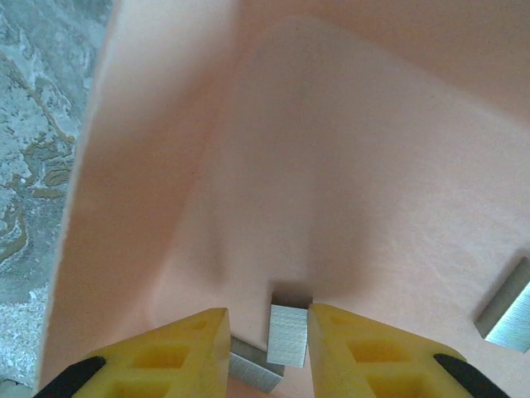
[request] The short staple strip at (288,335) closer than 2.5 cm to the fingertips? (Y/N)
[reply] Y
